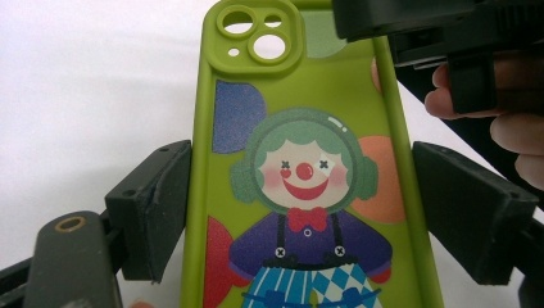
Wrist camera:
Prompt: Judge whether the case at (x=308, y=128) lies more than 3.7 cm away from the camera. (yes/no)
Response: Yes.

Prompt: Checking: how far is point (x=73, y=42) from my camera right now? Reply in plain English.
Response: It's 19.0 cm away.

Prompt: Please report the distance between the lens and point (x=121, y=216). Reply in plain English.
Response: Its depth is about 6.2 cm.

Prompt: how far away is point (x=161, y=164) from the camera in this shot
Reply in plain English.
Response: 7.4 cm or so.

Prompt: Give the depth of point (x=240, y=76) relative to the camera. Reply in plain English.
Response: Estimated at 9.0 cm.

Prompt: please estimate depth for point (x=254, y=281)
Reply in plain English.
Response: The depth is 7.2 cm.

Prompt: From this vantage point, how far off is point (x=182, y=28)? Reply in plain English.
Response: I'd estimate 26.3 cm.

